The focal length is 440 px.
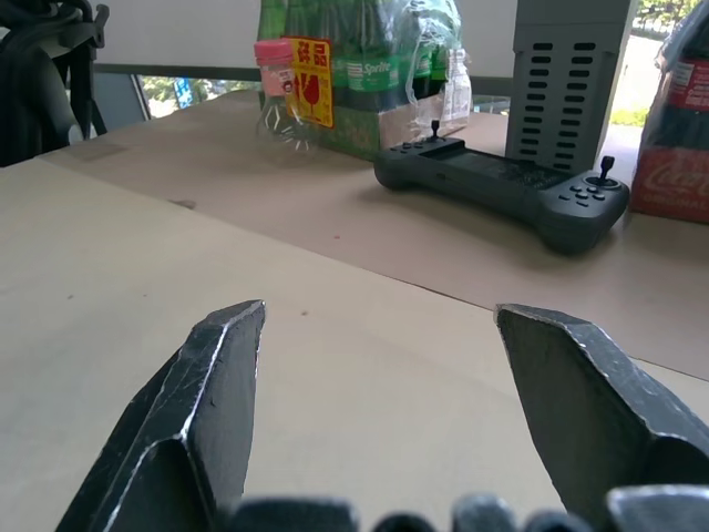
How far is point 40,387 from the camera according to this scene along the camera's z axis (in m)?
0.24

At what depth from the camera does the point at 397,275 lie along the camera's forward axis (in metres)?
0.30

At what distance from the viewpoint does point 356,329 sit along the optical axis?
0.26 m

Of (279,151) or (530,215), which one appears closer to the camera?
(530,215)

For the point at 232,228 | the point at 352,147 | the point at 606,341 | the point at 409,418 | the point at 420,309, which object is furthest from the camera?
the point at 352,147

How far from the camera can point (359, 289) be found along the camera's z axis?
0.949 feet

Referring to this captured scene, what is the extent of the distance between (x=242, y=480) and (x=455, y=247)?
0.874 feet

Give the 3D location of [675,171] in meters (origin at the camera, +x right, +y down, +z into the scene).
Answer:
(0.232, -0.067, 0.310)

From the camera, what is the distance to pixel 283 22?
1.481ft

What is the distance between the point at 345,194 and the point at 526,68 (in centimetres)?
19.1

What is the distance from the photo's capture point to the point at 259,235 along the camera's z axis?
0.36 metres

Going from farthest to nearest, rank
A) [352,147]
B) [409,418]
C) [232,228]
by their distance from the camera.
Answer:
[352,147]
[232,228]
[409,418]

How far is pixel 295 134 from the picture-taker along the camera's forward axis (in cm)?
51.4

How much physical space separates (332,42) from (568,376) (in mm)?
421

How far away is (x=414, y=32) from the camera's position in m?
0.41

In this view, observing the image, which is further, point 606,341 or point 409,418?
point 409,418

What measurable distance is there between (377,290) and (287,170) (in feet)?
0.82

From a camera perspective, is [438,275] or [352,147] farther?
[352,147]

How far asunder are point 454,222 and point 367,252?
0.09 meters

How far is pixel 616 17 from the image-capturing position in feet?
0.98

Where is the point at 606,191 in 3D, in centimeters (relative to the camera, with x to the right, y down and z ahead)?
(17.8, -5.1, 30.5)

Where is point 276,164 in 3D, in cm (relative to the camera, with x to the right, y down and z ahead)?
(-9.0, -11.3, 49.7)

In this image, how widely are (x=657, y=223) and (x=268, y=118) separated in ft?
1.37
